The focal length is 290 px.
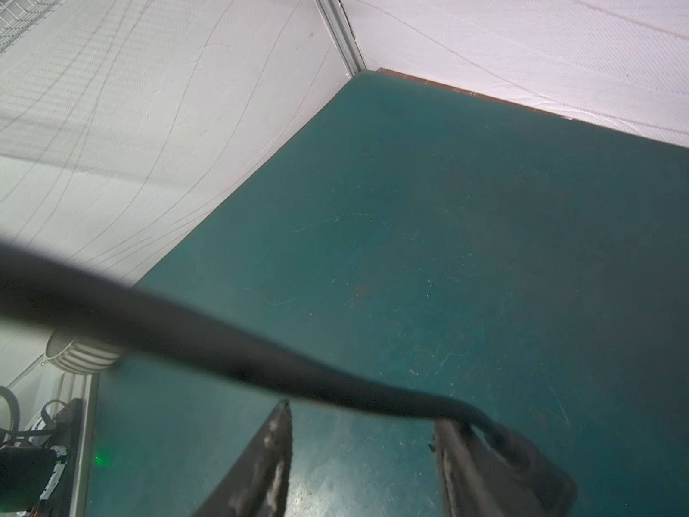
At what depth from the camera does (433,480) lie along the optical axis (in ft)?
0.737

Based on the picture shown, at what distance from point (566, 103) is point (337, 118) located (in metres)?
0.400

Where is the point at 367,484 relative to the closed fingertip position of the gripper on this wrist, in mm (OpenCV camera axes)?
(14, 126, 148)

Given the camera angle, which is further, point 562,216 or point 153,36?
point 153,36

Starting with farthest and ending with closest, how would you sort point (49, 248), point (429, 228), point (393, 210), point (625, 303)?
point (49, 248) > point (393, 210) > point (429, 228) > point (625, 303)

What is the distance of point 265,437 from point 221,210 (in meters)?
0.618

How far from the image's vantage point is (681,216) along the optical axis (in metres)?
0.232

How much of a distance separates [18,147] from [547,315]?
2.451ft

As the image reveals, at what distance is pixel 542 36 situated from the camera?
315 mm

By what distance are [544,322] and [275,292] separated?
320 millimetres

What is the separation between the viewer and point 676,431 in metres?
0.177

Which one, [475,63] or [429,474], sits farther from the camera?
[475,63]

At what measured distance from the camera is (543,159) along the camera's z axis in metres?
0.322

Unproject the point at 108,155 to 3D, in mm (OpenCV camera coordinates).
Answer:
(-414, -171, 529)

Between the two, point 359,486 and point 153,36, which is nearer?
point 359,486

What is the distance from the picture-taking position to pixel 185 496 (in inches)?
12.61

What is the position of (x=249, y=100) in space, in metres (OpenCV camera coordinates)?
(-0.191, -0.299, 0.590)

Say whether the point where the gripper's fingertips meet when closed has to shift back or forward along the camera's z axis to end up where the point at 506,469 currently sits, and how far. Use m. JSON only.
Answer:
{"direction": "back", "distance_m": 0.029}

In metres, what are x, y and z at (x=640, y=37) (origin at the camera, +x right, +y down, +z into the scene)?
(0.273, -0.191, 0.249)

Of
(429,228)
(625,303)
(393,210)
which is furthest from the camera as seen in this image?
(393,210)

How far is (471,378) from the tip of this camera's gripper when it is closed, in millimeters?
189

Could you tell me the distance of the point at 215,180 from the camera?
24.85 inches

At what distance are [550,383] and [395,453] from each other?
0.441 feet

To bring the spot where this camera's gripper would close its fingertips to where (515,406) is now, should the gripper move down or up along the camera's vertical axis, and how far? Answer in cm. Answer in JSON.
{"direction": "down", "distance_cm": 5.9}

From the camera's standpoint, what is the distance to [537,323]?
0.798 feet

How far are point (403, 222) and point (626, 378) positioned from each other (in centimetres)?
24.6

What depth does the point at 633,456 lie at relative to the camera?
18.1cm
